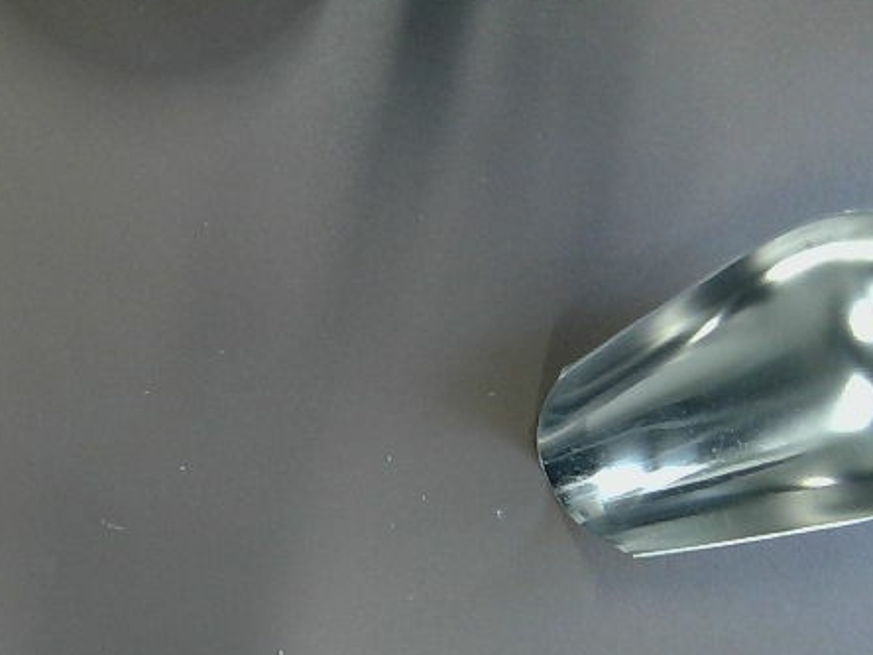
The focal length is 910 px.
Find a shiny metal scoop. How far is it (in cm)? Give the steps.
Location: (752, 443)
Opposite edges: (729, 263), (773, 535)
Apparent size = √((773 − 729)² + (535 − 263)²) = 276 px
True size ≈ 9.3 cm
Depth = focal length × true size ÷ apparent size = 910 × 9.3 ÷ 276 = 30.7 cm
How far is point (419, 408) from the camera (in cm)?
32.8
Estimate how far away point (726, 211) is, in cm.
32.9
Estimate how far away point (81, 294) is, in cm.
33.0
